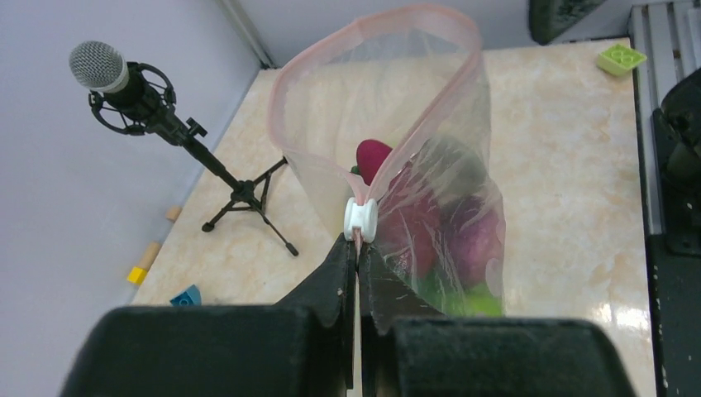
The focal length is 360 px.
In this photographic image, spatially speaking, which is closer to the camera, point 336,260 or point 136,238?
point 336,260

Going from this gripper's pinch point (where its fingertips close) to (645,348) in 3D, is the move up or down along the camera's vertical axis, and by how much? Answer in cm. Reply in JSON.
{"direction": "down", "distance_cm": 12.5}

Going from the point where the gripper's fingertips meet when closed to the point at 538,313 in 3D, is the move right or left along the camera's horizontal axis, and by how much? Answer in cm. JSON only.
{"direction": "right", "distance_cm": 19.9}

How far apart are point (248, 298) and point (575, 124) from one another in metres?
0.523

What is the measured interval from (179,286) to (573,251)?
567 millimetres

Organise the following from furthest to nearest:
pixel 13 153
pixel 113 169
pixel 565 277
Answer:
1. pixel 113 169
2. pixel 13 153
3. pixel 565 277

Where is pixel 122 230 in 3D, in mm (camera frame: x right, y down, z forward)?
(-401, 55, 608)

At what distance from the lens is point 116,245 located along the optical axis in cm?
60.0

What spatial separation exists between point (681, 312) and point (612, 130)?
23.6cm

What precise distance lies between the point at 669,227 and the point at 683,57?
0.883ft

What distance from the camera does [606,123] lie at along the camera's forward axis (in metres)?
0.473

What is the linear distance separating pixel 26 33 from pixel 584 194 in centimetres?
75.3

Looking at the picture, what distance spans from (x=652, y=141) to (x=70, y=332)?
33.92 inches

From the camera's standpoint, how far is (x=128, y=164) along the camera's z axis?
61.1 cm

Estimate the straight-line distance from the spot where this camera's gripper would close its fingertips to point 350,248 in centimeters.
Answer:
2.6

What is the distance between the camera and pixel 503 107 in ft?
1.780

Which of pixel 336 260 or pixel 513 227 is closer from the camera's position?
pixel 336 260

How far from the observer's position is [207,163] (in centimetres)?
47.6

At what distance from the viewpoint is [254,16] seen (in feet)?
2.566

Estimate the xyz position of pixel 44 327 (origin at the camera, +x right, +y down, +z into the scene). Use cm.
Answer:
(-45.4, 18.7, 51.4)

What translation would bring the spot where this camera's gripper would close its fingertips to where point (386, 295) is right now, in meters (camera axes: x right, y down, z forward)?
(0.007, 0.003, -0.065)

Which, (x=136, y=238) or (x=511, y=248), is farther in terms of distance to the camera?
(x=136, y=238)

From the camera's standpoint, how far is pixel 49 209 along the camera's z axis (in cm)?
51.0

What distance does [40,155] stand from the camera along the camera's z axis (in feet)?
1.621

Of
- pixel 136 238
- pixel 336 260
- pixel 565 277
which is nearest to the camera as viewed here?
pixel 336 260

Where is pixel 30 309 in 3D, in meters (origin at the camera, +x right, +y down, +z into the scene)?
(-0.459, 0.156, 0.498)

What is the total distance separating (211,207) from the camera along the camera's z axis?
0.647 metres
